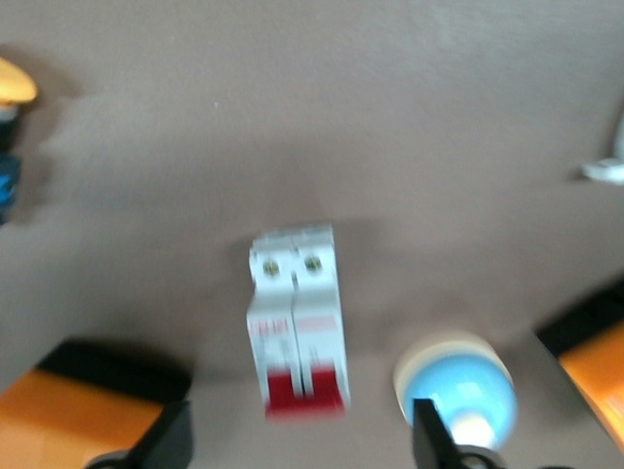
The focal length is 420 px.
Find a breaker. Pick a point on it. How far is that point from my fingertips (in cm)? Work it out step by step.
Where the fingertips would meet: at (301, 411), depth ≈ 16.4 cm
Breaker: at (298, 323), depth ≈ 16.0 cm
Forward = object depth − fingertip depth = 16.0 − 16.4 = -0.4 cm
Right of the fingertips ≈ -0.1 cm
Down from the fingertips ≈ -3.5 cm
Distance = √(forward² + right² + down²) = √((-0.4)² + (-0.1)² + (-3.5)²) = 3.5 cm
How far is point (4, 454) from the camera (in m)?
0.181
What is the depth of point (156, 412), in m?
0.209
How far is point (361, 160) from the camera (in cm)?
20.1
